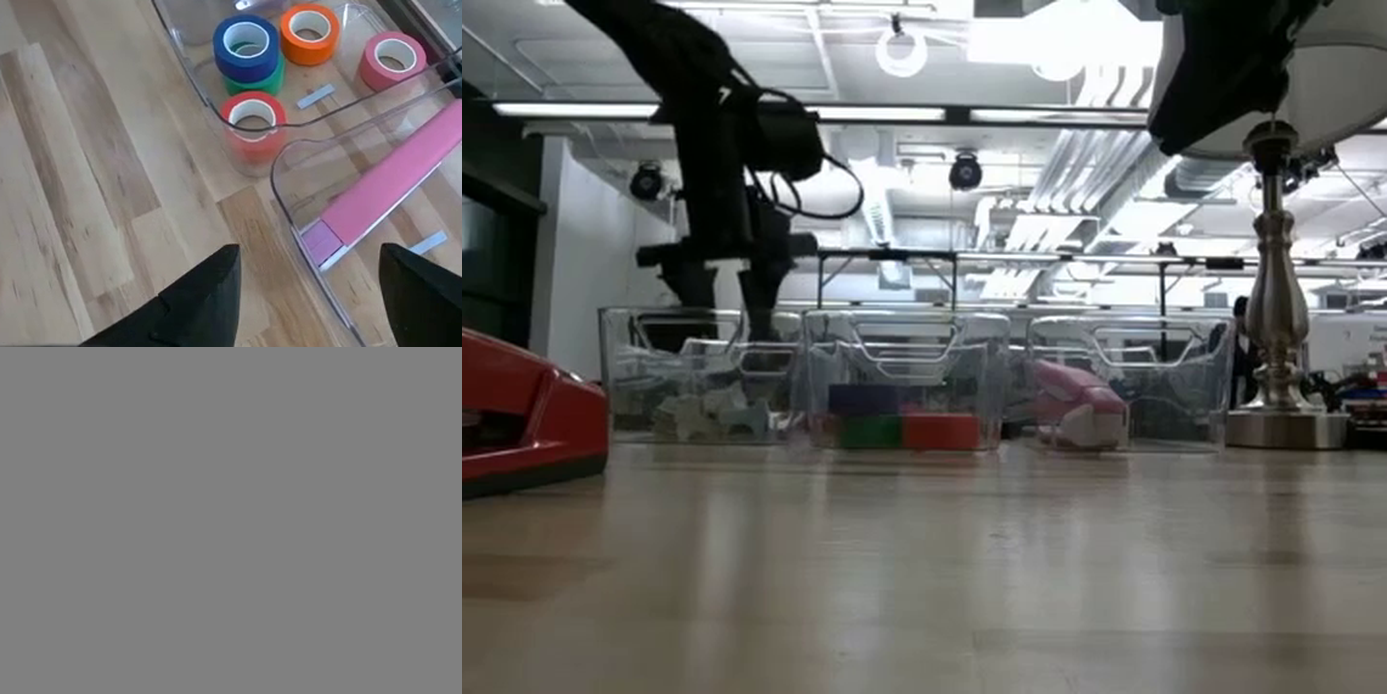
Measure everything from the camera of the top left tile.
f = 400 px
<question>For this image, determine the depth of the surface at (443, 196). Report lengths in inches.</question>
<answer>13.8 inches</answer>
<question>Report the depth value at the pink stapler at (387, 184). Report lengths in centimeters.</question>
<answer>28.7 centimeters</answer>
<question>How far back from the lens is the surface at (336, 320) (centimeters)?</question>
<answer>31.4 centimeters</answer>
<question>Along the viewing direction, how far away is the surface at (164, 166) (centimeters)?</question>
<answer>38.1 centimeters</answer>
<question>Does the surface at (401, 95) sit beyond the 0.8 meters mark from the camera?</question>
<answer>no</answer>
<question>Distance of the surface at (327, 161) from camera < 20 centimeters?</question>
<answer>no</answer>
